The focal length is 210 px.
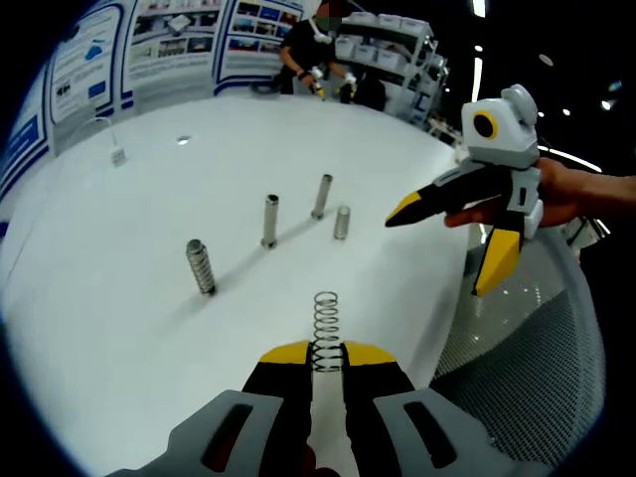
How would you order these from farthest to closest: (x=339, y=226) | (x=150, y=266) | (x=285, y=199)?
(x=285, y=199) > (x=339, y=226) > (x=150, y=266)

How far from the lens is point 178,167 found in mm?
284

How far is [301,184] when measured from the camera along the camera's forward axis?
0.32m

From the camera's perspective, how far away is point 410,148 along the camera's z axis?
2.335ft

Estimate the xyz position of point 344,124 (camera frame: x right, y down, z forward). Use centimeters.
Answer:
(8.6, -44.8, 70.6)

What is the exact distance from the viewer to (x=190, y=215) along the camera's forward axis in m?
0.22

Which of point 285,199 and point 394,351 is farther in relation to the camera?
point 285,199

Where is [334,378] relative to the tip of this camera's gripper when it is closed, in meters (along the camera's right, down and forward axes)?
(0.006, 0.045, 0.023)

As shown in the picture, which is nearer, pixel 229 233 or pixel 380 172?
pixel 229 233

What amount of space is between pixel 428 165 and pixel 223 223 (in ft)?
2.15

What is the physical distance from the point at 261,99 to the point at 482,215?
104.8 cm

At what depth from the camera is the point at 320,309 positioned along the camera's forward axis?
179 millimetres

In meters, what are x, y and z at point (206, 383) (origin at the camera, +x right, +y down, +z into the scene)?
(-0.083, 0.101, 0.111)

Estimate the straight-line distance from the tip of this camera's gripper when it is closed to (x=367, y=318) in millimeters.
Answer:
78

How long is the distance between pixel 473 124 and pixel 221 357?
0.954ft

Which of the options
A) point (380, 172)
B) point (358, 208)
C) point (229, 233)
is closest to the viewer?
point (229, 233)

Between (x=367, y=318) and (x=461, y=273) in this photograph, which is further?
(x=461, y=273)

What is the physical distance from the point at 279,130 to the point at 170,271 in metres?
0.46

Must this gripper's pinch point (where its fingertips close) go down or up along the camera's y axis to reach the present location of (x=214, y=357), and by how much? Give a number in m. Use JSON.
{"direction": "down", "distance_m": 0.027}

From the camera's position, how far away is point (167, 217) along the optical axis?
20.7 cm

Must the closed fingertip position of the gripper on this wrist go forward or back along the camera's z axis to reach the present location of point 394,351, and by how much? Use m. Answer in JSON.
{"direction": "forward", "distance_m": 0.047}

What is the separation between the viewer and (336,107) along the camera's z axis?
3.313 ft

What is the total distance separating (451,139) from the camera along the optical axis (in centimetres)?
415.1

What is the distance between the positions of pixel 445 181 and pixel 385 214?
0.428ft

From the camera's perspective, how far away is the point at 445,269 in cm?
25.5

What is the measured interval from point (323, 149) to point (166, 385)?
0.49 meters

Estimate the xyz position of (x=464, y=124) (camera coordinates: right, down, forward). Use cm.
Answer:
(14.1, -11.7, 14.8)
